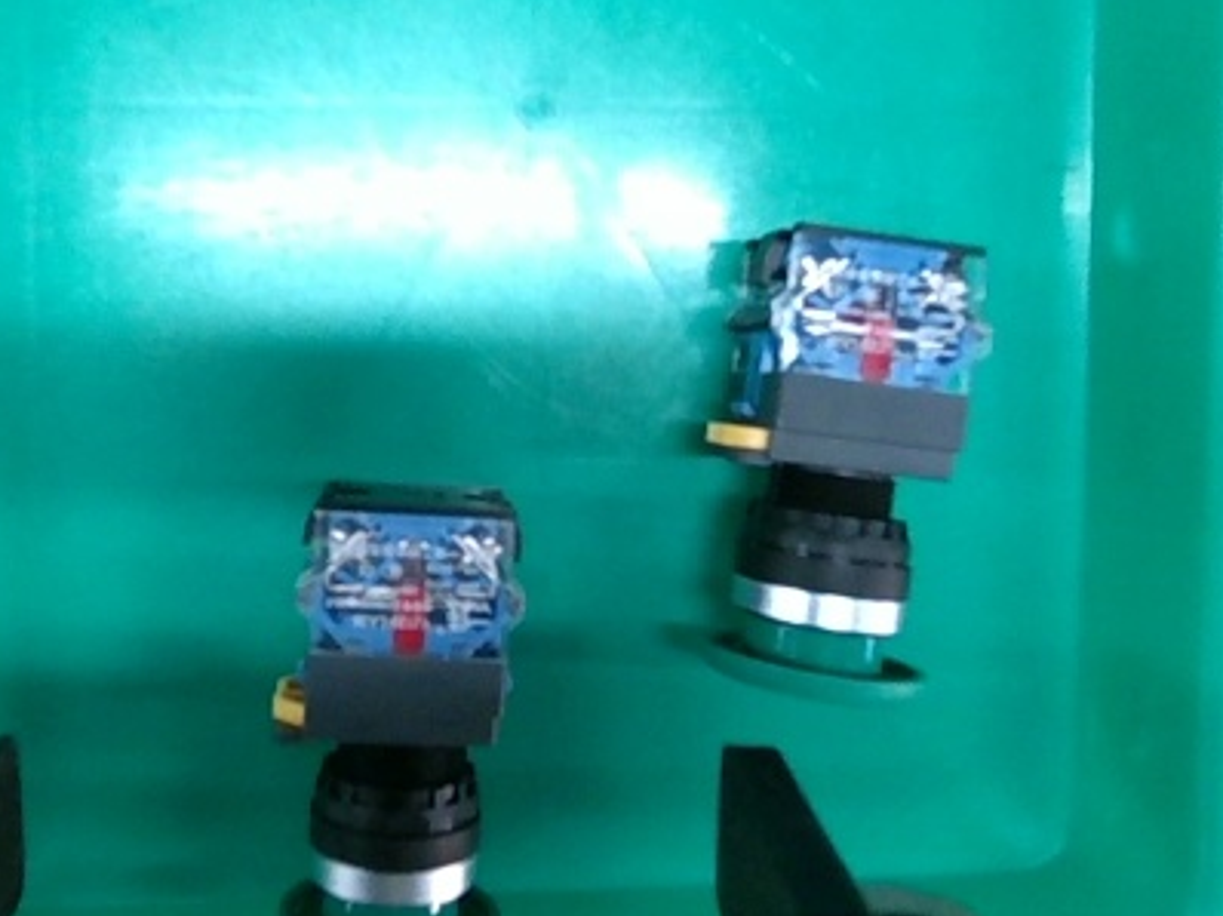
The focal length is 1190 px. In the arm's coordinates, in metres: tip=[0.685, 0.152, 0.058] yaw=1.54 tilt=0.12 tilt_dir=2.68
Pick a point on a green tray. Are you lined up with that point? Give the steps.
Green tray: pixel (391, 1)
Spot straight below the gripper: (382, 708)
Error right in the picture ≈ 0.003 m
Error up in the picture ≈ 0.122 m
Picture right, in the arm's axes = (cos(yaw), sin(yaw)) = (cos(1.54), sin(1.54)) = (0.031, 1.000)
Picture up, in the arm's axes = (-sin(yaw), cos(yaw)) = (-1.000, 0.031)
Move = error right · picture right + error up · picture up = 0.003 · (0.031, 1.000) + 0.122 · (-1.000, 0.031) = (-0.122, 0.007) m
New position = tip + move = (0.685, 0.152) + (-0.122, 0.007) = (0.563, 0.159) m
Distance to move = √((-0.122)² + 0.007²) = 0.122 m
Lined up (within 0.02 m)? 0.122 ≥ 0.02, so no
